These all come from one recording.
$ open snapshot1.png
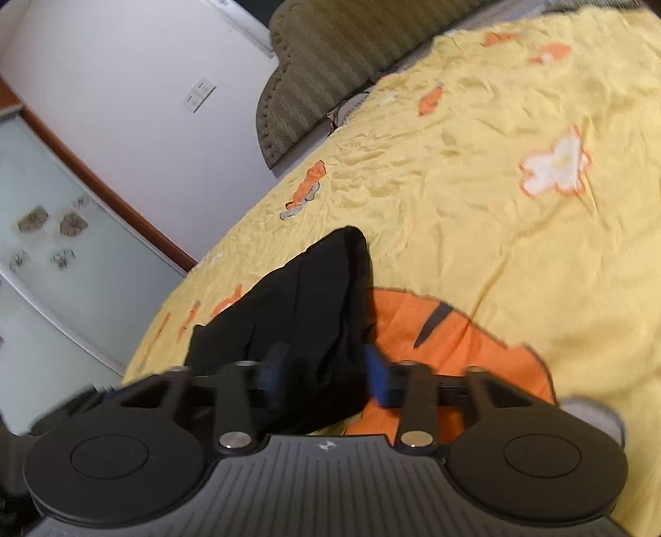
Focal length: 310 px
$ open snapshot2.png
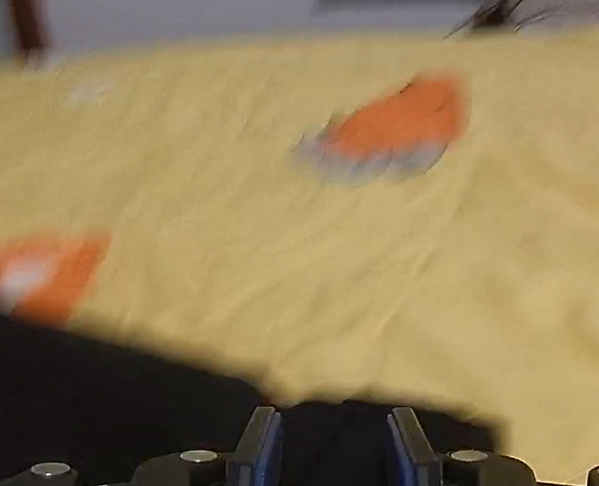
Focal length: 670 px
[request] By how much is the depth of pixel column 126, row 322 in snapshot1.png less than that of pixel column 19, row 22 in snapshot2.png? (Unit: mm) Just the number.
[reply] 360
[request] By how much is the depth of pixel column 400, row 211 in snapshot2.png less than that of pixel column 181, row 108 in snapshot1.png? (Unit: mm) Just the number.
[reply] 894
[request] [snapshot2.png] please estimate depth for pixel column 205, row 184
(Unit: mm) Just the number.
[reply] 401
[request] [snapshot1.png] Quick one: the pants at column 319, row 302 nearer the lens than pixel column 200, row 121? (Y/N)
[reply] Y
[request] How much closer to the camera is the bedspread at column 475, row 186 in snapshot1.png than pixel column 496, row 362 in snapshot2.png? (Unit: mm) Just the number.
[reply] 36
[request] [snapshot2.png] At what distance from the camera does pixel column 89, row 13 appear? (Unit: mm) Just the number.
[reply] 1530
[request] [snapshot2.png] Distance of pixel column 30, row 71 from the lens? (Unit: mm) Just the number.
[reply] 760
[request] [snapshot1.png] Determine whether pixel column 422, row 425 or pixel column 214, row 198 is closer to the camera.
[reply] pixel column 422, row 425
